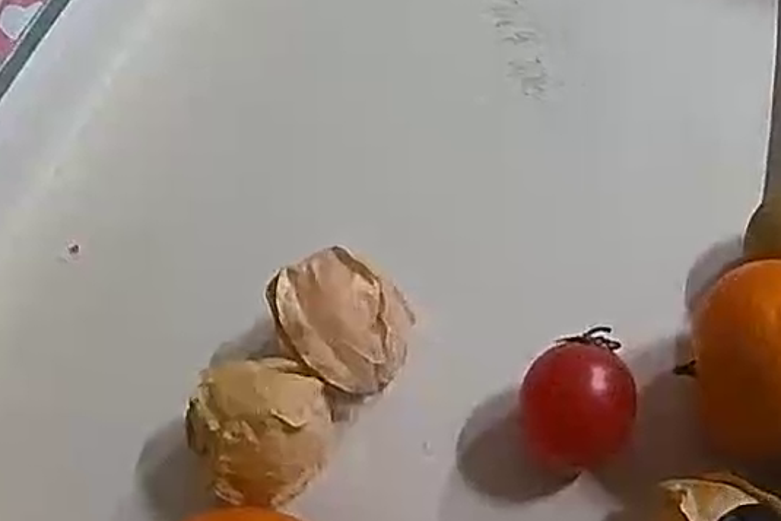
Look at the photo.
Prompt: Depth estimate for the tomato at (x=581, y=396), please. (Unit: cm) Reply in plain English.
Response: About 15.9 cm.

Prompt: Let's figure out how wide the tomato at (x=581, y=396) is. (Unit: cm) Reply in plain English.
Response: roughly 2.3 cm

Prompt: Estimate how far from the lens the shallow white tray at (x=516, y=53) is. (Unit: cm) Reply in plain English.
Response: Roughly 23.1 cm from the viewpoint.

